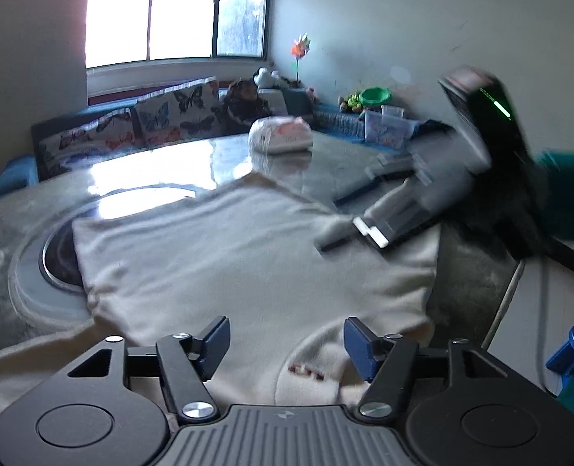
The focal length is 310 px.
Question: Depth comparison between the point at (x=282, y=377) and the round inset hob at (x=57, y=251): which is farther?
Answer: The round inset hob at (x=57, y=251)

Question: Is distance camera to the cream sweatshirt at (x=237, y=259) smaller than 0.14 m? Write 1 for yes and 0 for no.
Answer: 0

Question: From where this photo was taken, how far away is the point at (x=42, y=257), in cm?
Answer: 26.5 cm

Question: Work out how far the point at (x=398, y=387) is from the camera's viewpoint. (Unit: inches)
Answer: 2.6 in

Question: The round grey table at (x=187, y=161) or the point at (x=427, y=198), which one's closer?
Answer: The point at (x=427, y=198)

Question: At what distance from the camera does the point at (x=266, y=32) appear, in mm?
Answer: 2893 mm

